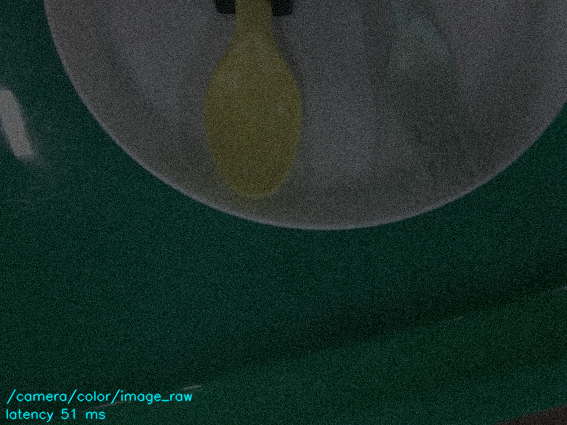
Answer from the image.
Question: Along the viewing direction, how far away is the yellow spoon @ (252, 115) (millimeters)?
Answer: 140 mm

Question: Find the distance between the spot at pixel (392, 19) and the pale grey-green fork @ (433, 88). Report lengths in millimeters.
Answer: 29 mm

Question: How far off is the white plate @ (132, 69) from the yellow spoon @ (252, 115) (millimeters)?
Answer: 46 mm

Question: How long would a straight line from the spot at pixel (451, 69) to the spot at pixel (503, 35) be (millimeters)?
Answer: 23 mm

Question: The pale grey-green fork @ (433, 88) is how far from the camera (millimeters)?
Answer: 147 mm

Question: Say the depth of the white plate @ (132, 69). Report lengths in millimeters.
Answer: 145 mm

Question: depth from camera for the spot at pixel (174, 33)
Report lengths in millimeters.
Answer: 146 mm

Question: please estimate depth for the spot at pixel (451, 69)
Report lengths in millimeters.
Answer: 147 mm

